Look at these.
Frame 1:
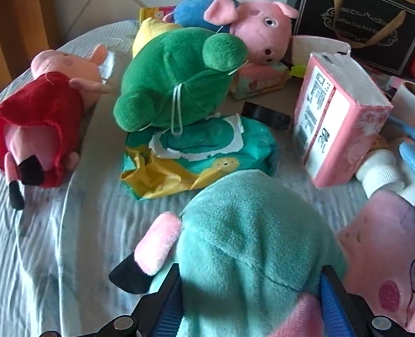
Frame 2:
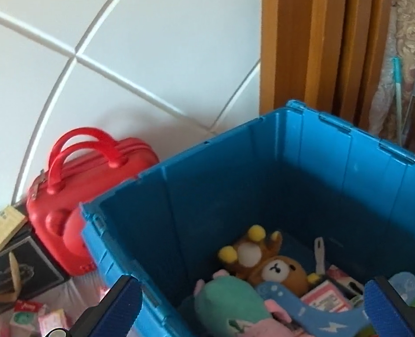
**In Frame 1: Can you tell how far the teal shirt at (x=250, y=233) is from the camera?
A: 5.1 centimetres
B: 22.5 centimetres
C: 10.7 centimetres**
C

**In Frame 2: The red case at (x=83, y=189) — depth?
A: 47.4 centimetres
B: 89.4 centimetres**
A

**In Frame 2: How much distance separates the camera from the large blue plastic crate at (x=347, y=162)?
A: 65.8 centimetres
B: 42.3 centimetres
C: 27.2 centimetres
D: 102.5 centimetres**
B

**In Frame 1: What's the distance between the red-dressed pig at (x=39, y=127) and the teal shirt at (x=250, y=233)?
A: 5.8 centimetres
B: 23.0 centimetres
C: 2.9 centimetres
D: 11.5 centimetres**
B

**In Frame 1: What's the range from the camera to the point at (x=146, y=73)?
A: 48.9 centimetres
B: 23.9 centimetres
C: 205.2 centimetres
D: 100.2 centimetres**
B

